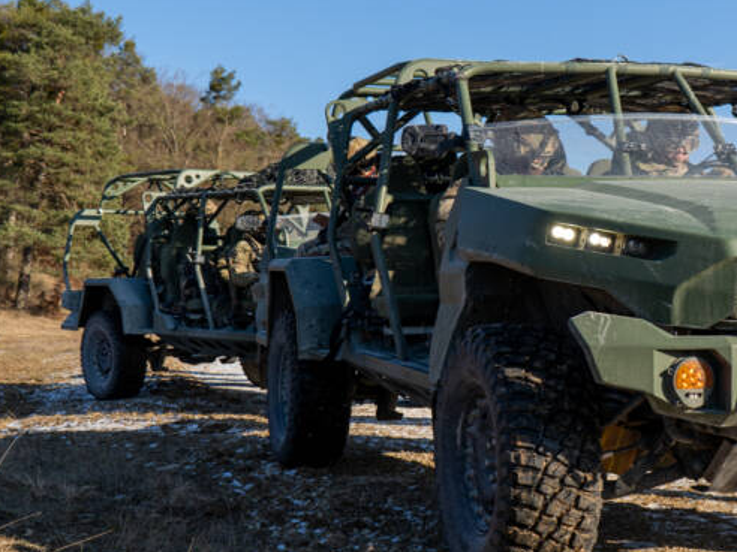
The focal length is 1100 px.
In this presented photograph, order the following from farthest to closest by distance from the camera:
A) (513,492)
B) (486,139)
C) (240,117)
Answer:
1. (240,117)
2. (486,139)
3. (513,492)

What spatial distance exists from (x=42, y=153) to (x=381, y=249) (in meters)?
32.1

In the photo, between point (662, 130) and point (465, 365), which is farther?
point (662, 130)

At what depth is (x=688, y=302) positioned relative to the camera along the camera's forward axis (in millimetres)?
3687

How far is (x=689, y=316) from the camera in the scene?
3.69 m

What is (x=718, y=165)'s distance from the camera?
522cm

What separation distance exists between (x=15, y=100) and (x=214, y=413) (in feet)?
95.6

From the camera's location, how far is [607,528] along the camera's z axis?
5.50 metres

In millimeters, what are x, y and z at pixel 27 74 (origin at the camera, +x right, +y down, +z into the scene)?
(-10758, -6460, 36239)

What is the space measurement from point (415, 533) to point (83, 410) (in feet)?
20.6

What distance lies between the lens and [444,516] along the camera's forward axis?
181 inches

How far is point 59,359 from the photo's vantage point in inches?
744

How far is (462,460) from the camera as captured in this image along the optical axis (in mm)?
4570

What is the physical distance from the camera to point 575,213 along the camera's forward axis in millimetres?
3917

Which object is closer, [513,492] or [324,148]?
[513,492]

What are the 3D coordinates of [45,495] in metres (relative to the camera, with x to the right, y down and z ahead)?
(-1.78, 1.22, 6.43)

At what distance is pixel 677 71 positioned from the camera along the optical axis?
557 cm

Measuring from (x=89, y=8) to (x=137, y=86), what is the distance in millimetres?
11164

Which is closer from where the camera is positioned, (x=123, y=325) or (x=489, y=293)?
(x=489, y=293)

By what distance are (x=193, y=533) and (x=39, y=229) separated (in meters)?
32.3

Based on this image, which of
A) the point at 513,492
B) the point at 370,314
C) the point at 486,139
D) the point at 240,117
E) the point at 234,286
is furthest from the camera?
the point at 240,117

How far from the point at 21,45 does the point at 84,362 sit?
100 feet

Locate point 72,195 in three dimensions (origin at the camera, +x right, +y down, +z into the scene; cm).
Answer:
(-957, -267, 3718)
